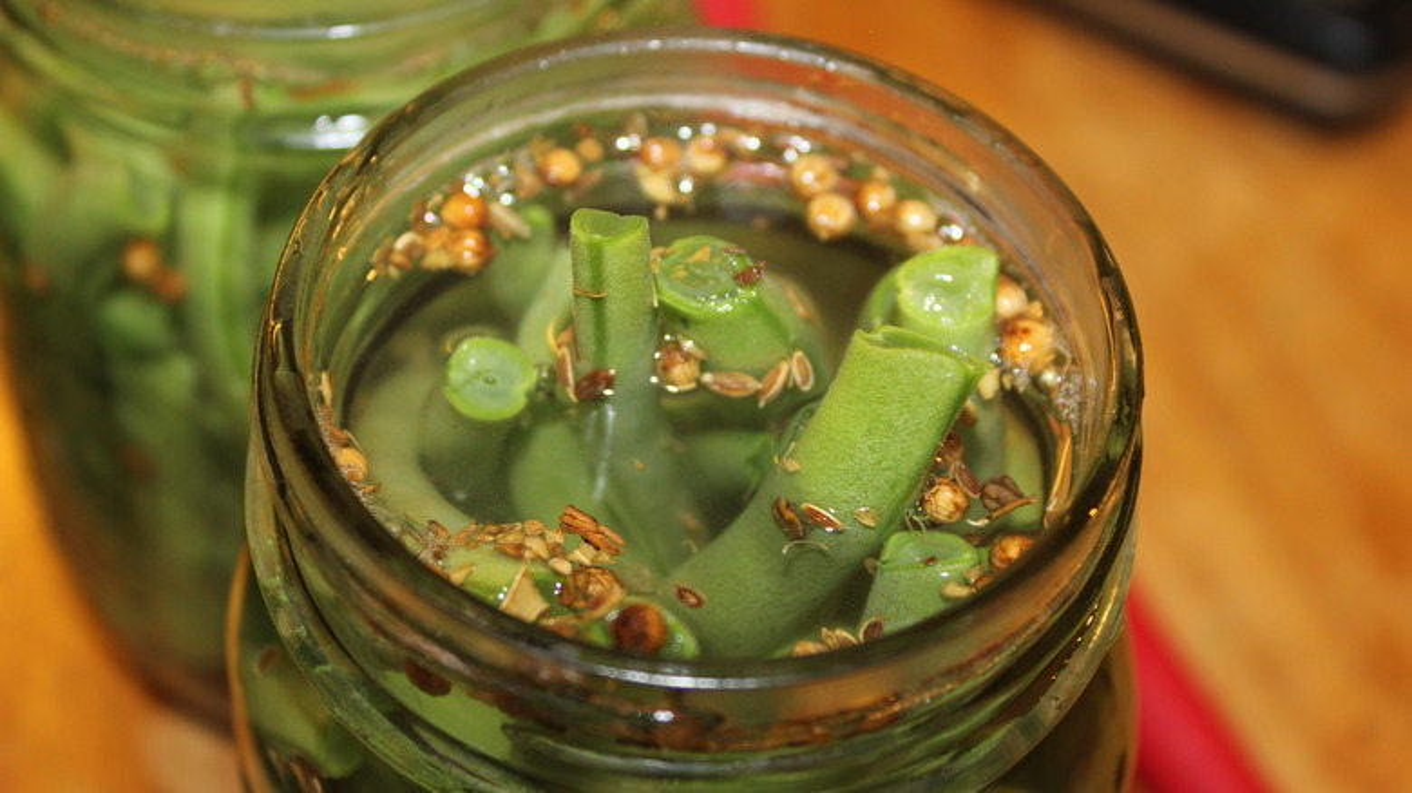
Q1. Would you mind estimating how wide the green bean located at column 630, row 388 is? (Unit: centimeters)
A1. 0.7 cm

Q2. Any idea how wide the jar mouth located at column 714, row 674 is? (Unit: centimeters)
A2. 7.4 cm

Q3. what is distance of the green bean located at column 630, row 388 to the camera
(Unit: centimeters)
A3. 25.3 cm

